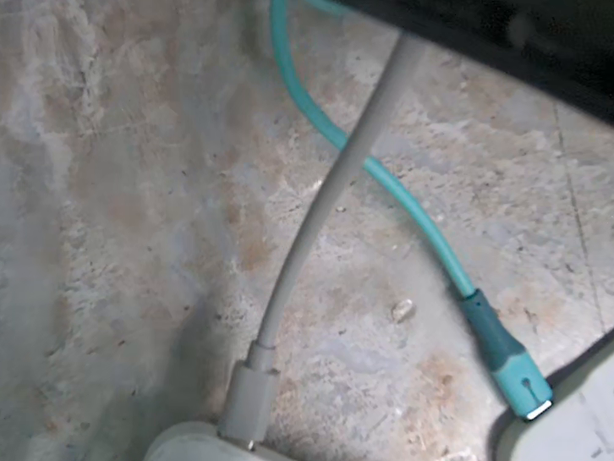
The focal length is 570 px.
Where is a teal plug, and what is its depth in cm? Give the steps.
Position in the image: (511, 366)
Edge pixels: (464, 297), (541, 412)
Apparent span = √((541 − 464)² + (412 − 297)²) = 138 px
Real span ≈ 3.4 cm
Distance = focal length × real span / apparent span = 570 × 3.4 / 138 = 14.0 cm
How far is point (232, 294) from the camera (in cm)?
14.5
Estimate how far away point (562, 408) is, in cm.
14.7
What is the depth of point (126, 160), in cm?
14.4
